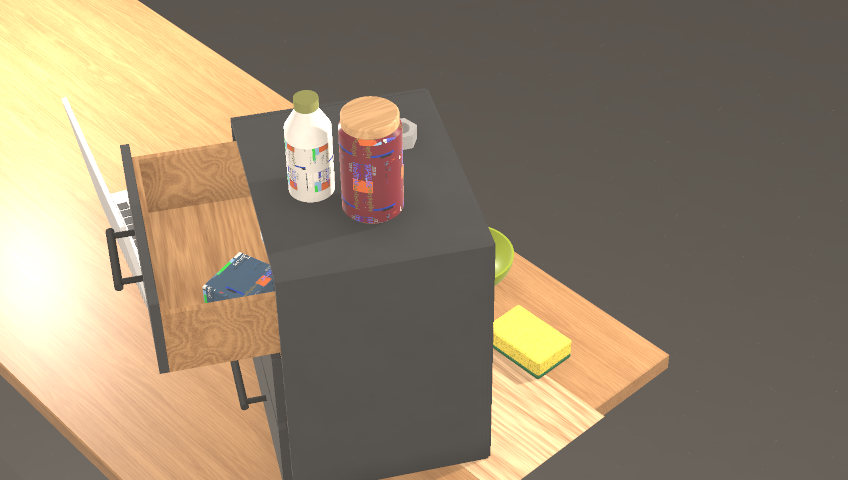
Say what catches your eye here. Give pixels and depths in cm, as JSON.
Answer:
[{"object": "sponge", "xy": [530, 342], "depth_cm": 229.0}, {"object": "bottle", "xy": [309, 149], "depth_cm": 194.5}]

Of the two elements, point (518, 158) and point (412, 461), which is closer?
point (412, 461)

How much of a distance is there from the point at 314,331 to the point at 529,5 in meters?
2.77

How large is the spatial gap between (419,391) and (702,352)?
5.201 feet

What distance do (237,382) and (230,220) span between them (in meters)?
0.22

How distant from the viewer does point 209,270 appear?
2.08m

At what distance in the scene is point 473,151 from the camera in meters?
4.07

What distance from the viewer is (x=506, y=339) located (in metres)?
2.29

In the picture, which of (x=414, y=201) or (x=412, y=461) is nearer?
(x=414, y=201)

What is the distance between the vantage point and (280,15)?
4547 mm

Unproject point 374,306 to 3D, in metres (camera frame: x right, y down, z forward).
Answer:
(-0.058, 0.079, 1.947)

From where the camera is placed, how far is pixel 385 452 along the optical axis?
2114 mm

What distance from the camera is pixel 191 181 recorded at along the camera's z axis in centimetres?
215.5

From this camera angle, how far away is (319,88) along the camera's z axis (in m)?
4.28

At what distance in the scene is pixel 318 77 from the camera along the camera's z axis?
431.8 cm

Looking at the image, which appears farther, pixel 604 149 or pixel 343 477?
pixel 604 149

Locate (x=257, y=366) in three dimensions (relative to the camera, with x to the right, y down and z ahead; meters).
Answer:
(-0.226, 0.171, 2.235)

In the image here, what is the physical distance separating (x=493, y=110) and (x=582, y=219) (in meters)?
0.48
